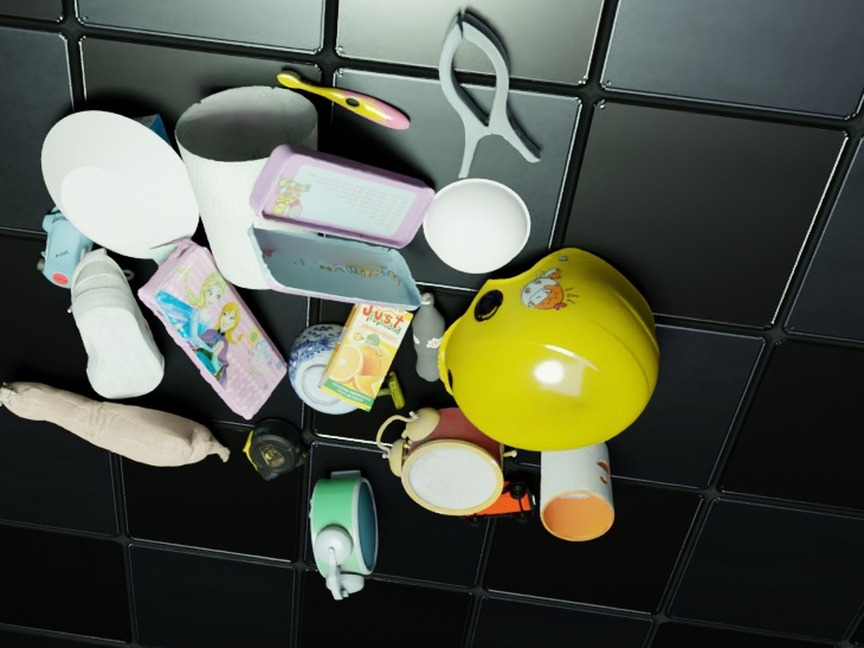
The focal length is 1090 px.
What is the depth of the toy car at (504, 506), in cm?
134.4
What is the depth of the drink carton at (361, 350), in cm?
118.6
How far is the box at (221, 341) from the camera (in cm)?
119.2
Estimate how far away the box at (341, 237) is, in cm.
103.6
